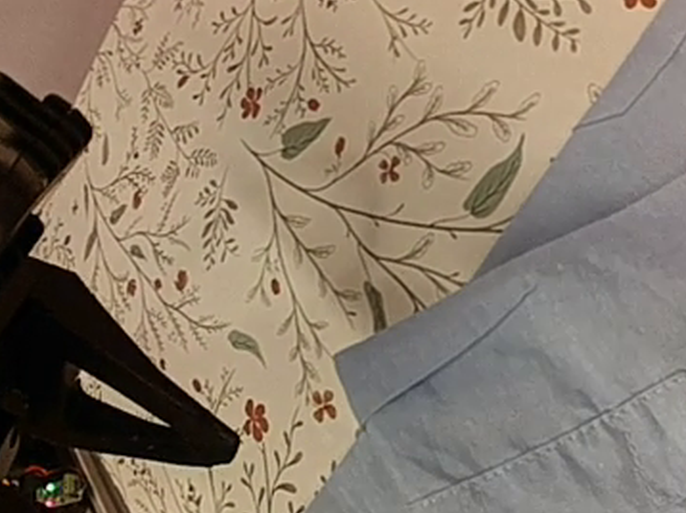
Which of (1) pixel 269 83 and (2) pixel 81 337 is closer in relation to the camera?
(2) pixel 81 337

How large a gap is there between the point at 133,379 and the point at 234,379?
0.134 m

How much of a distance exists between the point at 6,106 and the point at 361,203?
18.3 centimetres

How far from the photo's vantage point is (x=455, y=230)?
0.793 ft

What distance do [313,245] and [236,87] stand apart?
0.117 metres

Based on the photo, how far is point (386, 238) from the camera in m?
0.264

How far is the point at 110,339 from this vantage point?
0.606 ft

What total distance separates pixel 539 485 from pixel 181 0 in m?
0.376

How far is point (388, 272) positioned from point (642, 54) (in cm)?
12.8

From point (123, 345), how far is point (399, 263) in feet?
0.377

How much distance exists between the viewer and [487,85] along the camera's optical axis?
241mm

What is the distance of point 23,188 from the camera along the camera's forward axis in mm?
103

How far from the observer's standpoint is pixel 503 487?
0.203 metres

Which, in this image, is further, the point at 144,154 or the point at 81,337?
the point at 144,154

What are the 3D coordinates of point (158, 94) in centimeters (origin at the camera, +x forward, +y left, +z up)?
(41.2, 12.3, 10.6)

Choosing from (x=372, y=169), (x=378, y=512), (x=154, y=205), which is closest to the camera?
(x=378, y=512)

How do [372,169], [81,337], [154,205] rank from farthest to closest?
[154,205] → [372,169] → [81,337]

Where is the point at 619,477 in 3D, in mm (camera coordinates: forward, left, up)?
(177, -83, -67)

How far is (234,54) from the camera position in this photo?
358 mm

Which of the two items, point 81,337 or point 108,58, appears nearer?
point 81,337

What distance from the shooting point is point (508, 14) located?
0.786ft

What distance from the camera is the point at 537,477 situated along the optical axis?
196 mm

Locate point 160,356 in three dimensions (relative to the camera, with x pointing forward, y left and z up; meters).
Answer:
(0.364, 0.106, -0.056)
